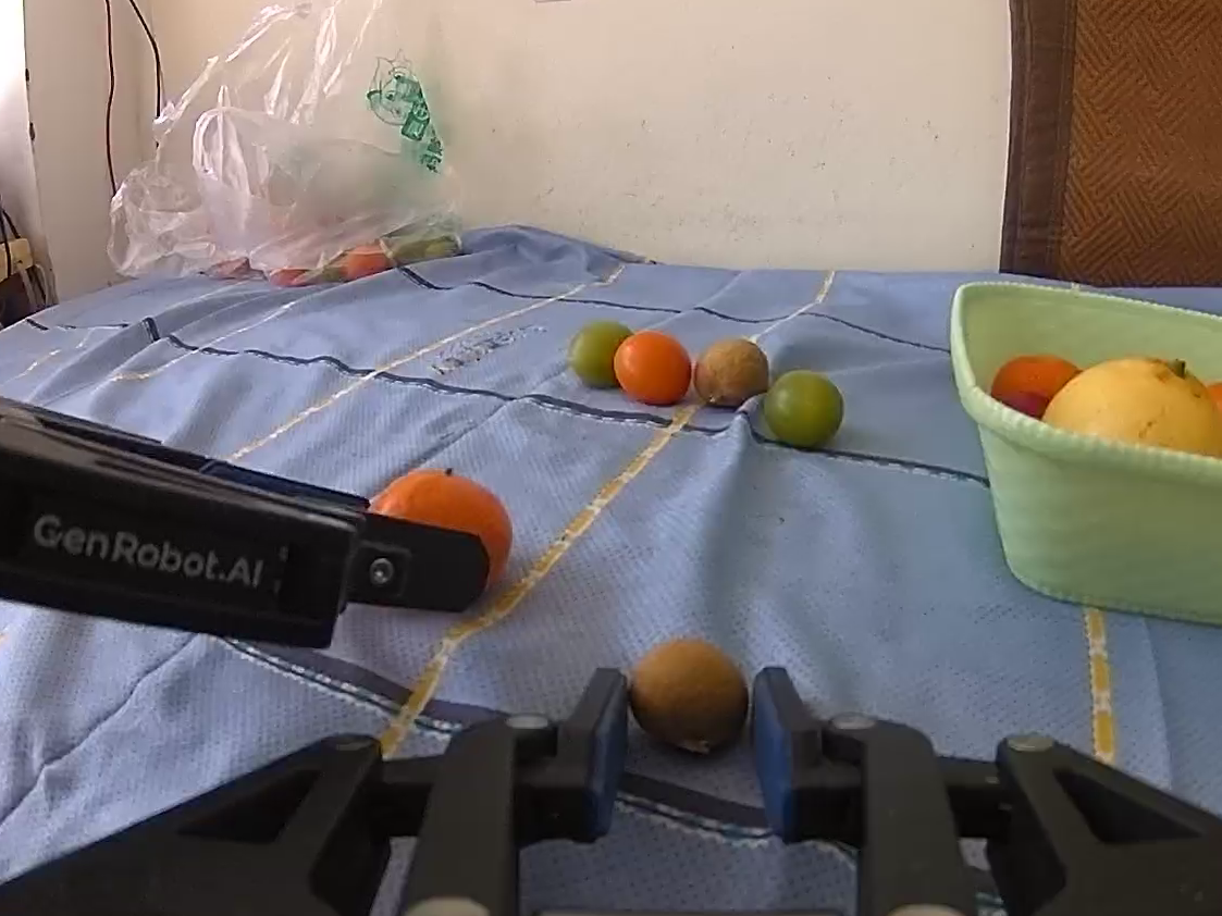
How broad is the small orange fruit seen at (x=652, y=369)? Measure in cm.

About 3.1 cm.

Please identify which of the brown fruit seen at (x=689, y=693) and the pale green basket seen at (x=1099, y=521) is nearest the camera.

The brown fruit.

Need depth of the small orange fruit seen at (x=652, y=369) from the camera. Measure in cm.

About 31.5 cm.

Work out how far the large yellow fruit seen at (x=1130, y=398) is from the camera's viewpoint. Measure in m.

About 0.189 m.

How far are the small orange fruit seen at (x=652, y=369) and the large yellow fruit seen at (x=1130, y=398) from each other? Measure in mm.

About 182 mm.

